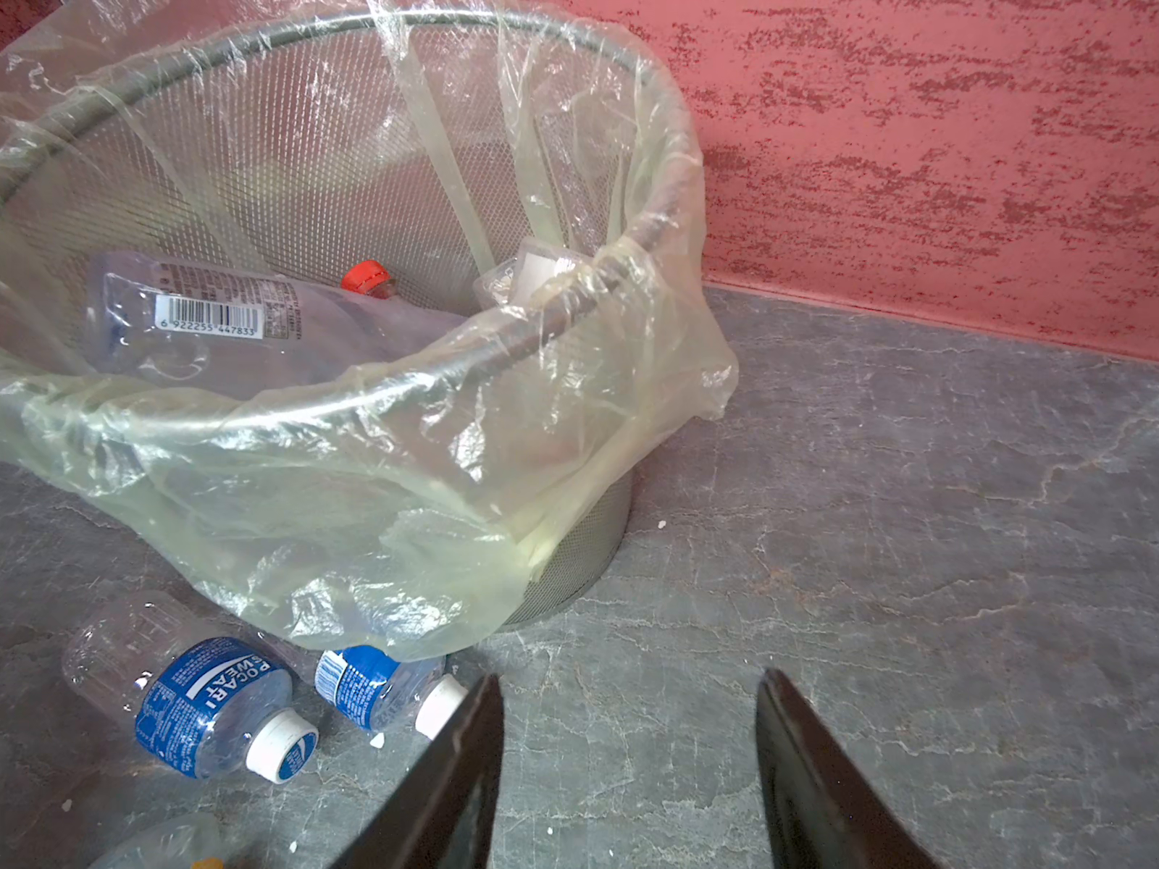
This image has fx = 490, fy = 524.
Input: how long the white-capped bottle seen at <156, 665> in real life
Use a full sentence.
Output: The object referred to as the white-capped bottle seen at <156, 665> is roughly 0.167 metres long.
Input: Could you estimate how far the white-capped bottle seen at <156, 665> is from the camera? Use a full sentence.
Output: Measured from the camera, the white-capped bottle seen at <156, 665> is 0.295 metres away.
